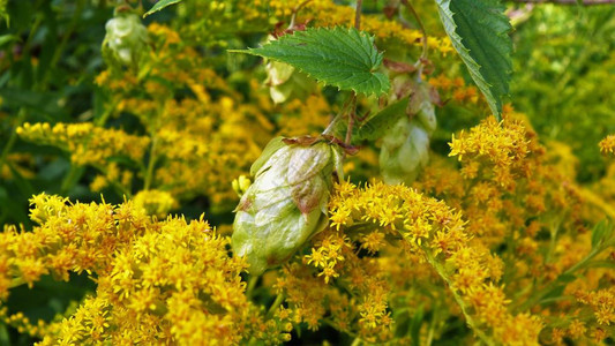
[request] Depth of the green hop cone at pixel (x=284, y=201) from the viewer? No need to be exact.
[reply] 229 mm
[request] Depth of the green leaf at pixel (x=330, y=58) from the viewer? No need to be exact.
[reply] 238 mm
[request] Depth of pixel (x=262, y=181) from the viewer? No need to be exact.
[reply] 233 mm
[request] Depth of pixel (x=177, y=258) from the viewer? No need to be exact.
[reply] 211 mm
